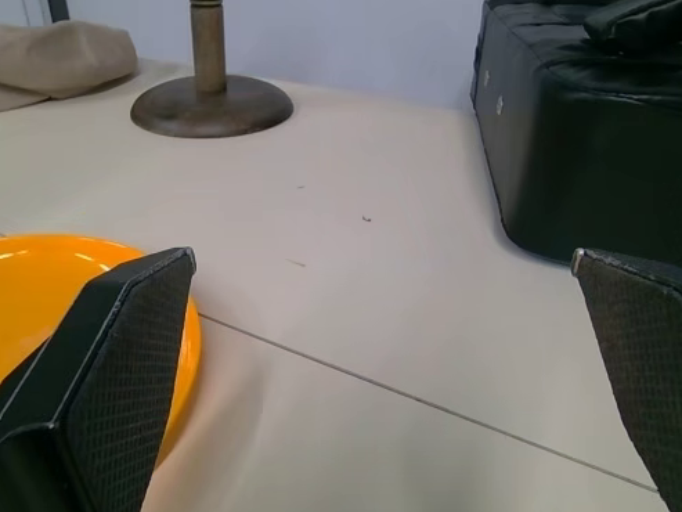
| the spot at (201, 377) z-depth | 238 mm |
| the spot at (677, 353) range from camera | 77 mm |
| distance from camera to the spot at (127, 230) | 340 mm |
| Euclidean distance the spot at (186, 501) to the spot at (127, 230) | 201 mm |
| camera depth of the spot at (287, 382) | 239 mm |
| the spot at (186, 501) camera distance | 189 mm |
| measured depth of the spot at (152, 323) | 80 mm |
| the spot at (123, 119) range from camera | 510 mm |
